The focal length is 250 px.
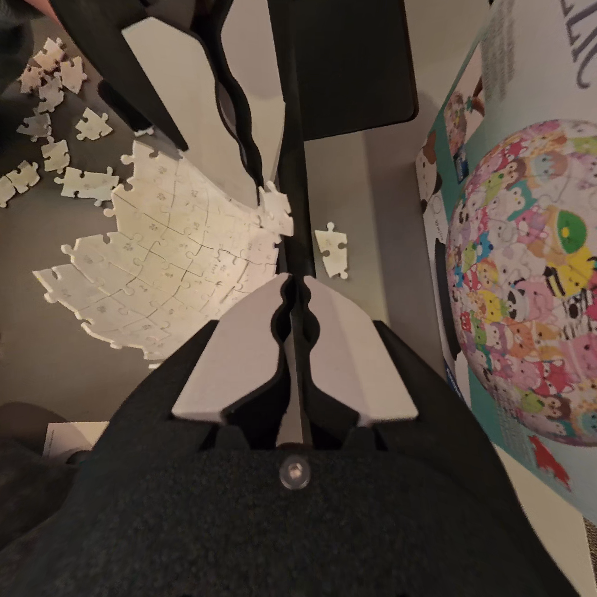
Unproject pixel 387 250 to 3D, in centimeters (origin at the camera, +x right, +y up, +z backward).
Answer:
(7.0, 3.8, -19.7)

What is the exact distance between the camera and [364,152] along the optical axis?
0.674 ft

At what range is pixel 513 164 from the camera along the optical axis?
9.8cm

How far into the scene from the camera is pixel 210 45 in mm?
111

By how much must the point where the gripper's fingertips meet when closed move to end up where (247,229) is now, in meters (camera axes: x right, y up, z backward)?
(-0.038, 0.043, -0.049)

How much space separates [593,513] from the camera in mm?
80

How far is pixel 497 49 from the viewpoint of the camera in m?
0.098

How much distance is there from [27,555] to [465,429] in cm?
22.7

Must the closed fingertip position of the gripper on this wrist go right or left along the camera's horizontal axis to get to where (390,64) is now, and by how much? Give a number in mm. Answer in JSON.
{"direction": "right", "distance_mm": 77}

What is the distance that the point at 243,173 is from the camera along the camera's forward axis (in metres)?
0.140

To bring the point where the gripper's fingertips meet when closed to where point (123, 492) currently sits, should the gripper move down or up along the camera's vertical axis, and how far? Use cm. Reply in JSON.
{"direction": "down", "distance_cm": 4.8}

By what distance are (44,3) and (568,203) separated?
8.06 inches

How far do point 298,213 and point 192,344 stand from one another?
157 mm

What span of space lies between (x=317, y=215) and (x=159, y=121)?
0.126 metres

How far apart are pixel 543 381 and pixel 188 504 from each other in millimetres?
123

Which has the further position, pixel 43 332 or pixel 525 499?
pixel 43 332

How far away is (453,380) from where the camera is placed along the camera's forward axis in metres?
0.172

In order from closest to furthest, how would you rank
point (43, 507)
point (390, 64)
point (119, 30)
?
point (119, 30) → point (43, 507) → point (390, 64)

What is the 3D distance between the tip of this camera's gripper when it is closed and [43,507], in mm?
230

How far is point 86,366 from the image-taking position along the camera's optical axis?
226 millimetres

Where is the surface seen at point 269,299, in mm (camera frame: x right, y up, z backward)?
(-12, 0, -106)

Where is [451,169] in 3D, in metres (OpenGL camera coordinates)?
(0.088, 0.074, -0.144)

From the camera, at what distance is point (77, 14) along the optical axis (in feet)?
0.264

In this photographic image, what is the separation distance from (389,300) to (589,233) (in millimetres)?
124

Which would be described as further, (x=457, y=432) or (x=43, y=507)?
(x=43, y=507)

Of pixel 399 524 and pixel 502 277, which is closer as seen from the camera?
pixel 399 524

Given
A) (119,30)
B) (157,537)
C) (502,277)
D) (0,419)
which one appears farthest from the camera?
(0,419)
